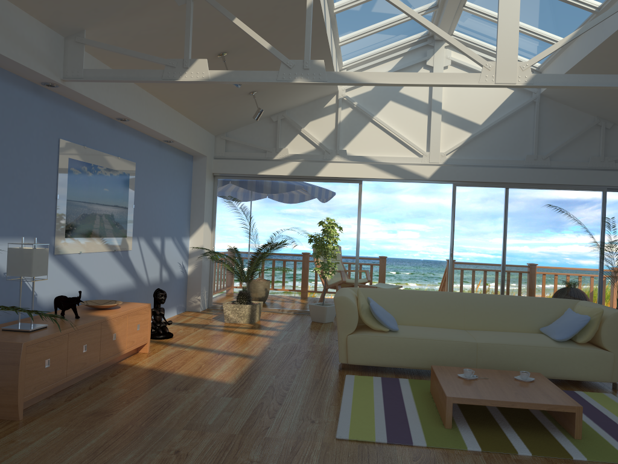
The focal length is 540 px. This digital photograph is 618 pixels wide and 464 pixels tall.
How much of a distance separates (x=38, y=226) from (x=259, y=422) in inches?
90.3

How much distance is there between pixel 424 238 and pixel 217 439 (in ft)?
38.3

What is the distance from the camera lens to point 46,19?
3.70 meters

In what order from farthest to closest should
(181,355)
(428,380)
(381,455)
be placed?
(181,355) > (428,380) > (381,455)

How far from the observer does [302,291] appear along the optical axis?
7838 mm

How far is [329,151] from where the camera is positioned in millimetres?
7727

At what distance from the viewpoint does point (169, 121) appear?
6.12m

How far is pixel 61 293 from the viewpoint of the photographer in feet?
14.6

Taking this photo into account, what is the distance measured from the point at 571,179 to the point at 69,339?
6.56 m

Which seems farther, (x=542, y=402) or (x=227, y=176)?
(x=227, y=176)

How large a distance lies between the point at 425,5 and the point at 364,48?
105cm

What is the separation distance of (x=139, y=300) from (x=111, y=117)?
2.05 metres

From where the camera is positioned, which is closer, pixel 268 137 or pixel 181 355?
pixel 181 355

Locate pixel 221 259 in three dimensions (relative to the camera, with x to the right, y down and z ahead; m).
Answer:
(-1.21, 0.38, 7.36)

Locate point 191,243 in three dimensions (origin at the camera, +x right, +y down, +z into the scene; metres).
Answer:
(-1.67, 0.16, 7.59)

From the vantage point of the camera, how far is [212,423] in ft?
10.6

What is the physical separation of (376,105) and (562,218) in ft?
9.96

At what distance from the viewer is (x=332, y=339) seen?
6.01 m

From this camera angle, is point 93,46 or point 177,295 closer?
point 93,46

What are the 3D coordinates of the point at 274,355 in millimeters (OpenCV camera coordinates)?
(-324, 1174, 5090)

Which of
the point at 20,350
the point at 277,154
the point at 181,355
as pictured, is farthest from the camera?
the point at 277,154

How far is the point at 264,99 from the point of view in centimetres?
702

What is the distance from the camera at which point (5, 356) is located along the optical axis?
3.13 meters
